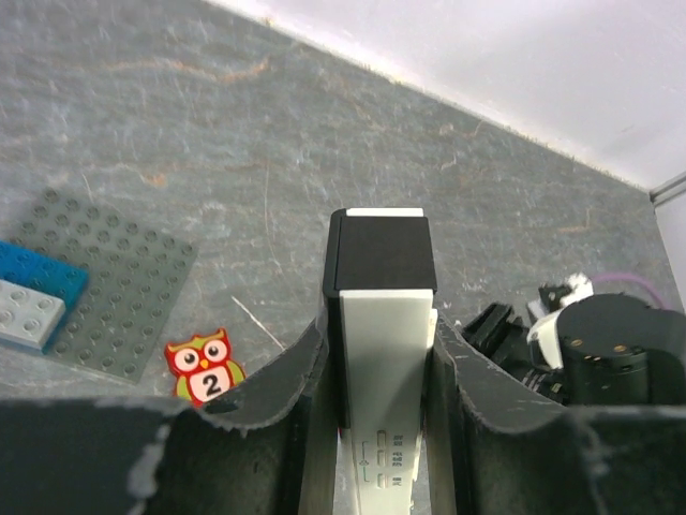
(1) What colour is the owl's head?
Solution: red
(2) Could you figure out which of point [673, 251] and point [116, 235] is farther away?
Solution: point [673, 251]
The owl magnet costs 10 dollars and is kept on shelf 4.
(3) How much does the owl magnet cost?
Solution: 10 dollars
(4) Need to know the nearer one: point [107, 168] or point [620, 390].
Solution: point [620, 390]
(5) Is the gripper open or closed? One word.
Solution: Closed
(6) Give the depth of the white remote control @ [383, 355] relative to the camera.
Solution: about 10.1 centimeters
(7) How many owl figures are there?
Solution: one
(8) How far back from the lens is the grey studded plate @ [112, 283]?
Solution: about 39.2 centimeters
